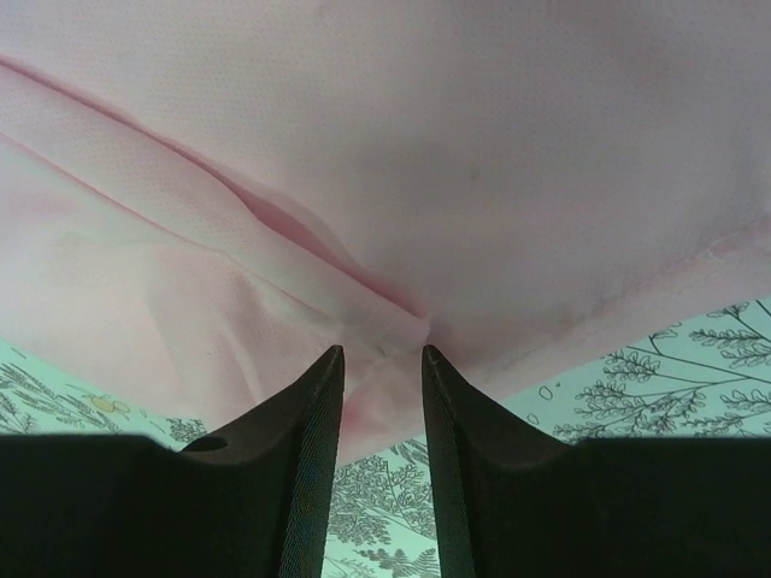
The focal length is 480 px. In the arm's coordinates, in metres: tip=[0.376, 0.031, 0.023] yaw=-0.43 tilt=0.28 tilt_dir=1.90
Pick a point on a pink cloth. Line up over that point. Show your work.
Pink cloth: at (247, 186)
Going straight down, the gripper lands at: (386, 336)
Gap right in the image: about -0.039 m
Gap up in the image: about 0.049 m
Image right, in the arm's axes = (cos(yaw), sin(yaw)) = (cos(-0.43), sin(-0.43)) = (0.909, -0.417)
Image up, in the arm's axes = (-sin(yaw), cos(yaw)) = (0.417, 0.909)
Move = gap right * image right + gap up * image up = -0.039 * (0.909, -0.417) + 0.049 * (0.417, 0.909) = (-0.015, 0.061) m
Target = tip + move = (0.376, 0.031) + (-0.015, 0.061) = (0.361, 0.092) m
Distance to move = sqrt((-0.015)^2 + 0.061^2) = 0.063 m
Lined up already (within 0.02 m)? 0.063 >= 0.02, so no
